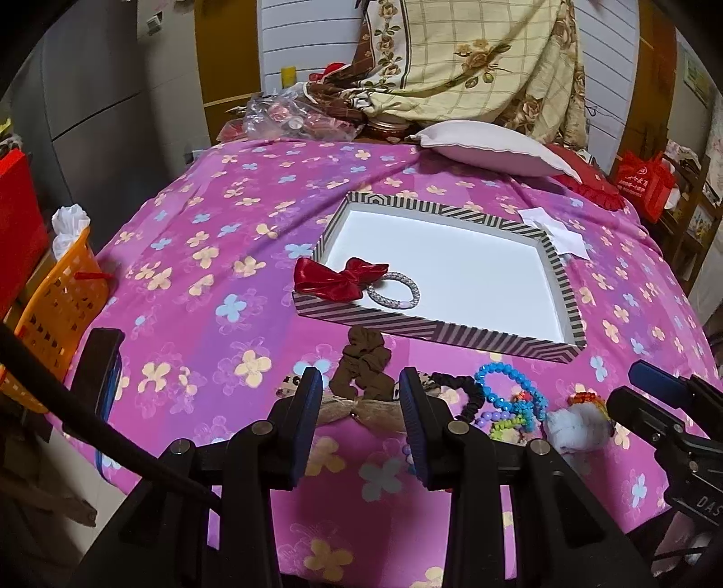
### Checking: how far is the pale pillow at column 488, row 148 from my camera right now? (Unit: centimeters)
48.3

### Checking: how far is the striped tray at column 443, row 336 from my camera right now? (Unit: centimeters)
26.7

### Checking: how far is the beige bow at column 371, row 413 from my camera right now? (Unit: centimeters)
20.0

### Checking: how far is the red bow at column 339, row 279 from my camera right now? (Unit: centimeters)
28.2

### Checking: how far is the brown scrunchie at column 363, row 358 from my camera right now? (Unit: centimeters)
23.8

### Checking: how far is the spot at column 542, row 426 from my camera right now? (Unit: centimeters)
21.2

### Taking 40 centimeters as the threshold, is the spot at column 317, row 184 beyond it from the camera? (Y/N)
Y

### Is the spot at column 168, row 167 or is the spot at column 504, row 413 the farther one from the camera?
spot at column 168, row 167

